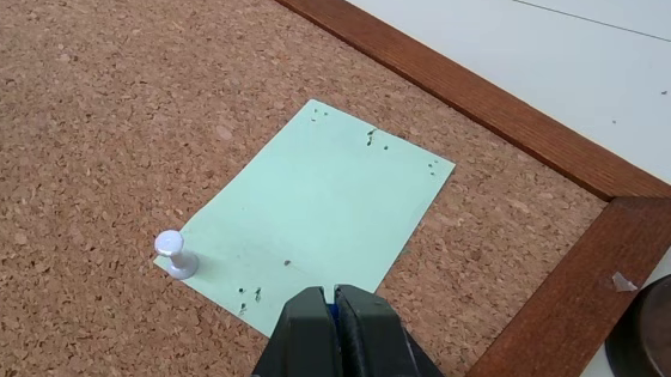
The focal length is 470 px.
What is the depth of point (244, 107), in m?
0.15
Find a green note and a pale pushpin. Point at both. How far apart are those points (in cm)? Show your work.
Green note: at (318, 219), depth ≈ 12.4 cm
Pale pushpin: at (175, 255), depth ≈ 10.5 cm
Gap in the image plane ≈ 3.5 cm
Depth gap = 12.4 - 10.5 = 1.9 cm
Total distance = √(gap in the image plane² + depth gap²) = √(3.5² + 1.9²) = 4.0 cm
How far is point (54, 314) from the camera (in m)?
0.11
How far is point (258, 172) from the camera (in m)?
0.13
